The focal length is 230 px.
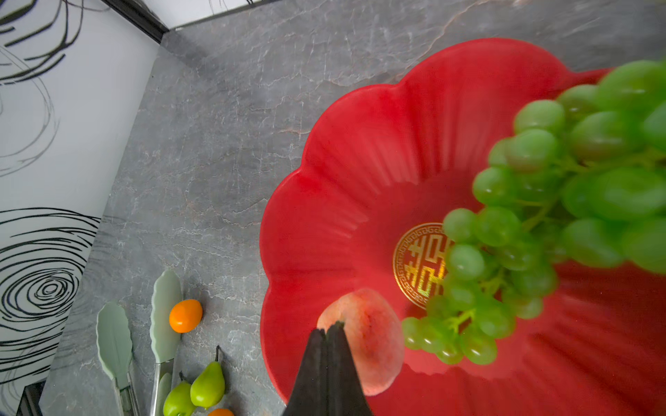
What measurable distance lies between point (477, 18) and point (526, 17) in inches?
1.31

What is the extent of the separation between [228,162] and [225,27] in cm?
22.6

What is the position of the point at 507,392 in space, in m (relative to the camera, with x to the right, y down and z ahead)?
(0.107, 0.101, 0.137)

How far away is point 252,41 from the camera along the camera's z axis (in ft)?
1.088

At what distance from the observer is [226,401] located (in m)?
0.236

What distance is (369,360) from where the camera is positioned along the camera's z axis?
0.341ft

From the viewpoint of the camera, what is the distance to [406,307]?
0.174 m

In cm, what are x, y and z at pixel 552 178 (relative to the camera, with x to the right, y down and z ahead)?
(10.8, -1.3, 11.1)

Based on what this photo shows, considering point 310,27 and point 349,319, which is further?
point 310,27

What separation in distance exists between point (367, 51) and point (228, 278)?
273 millimetres

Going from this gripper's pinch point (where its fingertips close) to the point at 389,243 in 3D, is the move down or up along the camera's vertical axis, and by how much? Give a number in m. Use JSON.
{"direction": "up", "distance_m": 0.024}

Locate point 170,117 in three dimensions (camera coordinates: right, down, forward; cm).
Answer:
(-26.7, -14.4, 40.0)

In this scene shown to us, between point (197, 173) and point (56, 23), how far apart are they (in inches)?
15.45

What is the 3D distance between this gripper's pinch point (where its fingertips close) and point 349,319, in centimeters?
1.7

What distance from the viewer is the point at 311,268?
191 millimetres

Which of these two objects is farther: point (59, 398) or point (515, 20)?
point (59, 398)

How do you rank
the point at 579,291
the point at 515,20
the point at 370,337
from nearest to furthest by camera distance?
the point at 370,337 < the point at 579,291 < the point at 515,20

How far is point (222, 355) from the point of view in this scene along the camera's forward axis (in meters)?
0.250

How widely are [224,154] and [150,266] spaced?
194mm

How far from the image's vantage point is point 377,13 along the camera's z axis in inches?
9.45

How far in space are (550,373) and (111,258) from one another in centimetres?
56.8

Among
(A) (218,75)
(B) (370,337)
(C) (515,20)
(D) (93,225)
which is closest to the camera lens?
(B) (370,337)

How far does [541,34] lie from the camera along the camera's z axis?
169 mm

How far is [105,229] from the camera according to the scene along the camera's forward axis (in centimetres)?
43.5

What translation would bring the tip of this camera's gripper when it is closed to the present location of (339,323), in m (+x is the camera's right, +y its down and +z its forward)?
(0.006, 0.000, 0.014)

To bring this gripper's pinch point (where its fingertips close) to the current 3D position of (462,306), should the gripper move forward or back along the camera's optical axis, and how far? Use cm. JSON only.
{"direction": "forward", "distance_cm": 3.6}

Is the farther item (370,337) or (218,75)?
(218,75)
